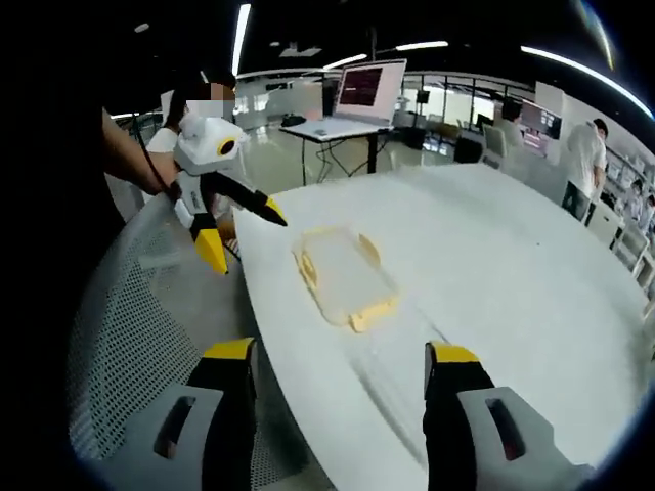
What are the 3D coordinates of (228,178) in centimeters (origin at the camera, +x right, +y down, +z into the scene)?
(-14.8, -9.7, 26.2)

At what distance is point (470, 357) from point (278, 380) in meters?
0.19

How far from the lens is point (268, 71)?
3.76 m

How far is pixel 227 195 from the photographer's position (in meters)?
0.29

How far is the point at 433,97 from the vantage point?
3.68 m

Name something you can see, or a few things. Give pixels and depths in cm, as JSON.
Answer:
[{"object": "lid", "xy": [344, 274], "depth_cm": 31.5}, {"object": "monitor", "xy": [370, 87], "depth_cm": 59.1}]

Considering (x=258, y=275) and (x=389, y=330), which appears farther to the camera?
(x=258, y=275)

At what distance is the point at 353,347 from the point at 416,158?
4.13 meters

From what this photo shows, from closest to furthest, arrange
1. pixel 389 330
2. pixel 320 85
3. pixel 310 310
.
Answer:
1. pixel 389 330
2. pixel 310 310
3. pixel 320 85

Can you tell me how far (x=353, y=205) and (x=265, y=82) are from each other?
18.044 feet

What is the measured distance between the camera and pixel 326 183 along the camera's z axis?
59.6 centimetres

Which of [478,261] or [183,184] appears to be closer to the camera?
[183,184]

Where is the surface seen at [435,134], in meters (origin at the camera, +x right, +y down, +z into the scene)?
(2.249, -2.593, 4.041)

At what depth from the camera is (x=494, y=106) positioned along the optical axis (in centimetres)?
298.3

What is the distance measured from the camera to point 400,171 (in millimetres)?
694

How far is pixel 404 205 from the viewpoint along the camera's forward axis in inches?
19.21

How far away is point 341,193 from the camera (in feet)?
1.76

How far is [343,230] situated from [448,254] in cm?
19.8
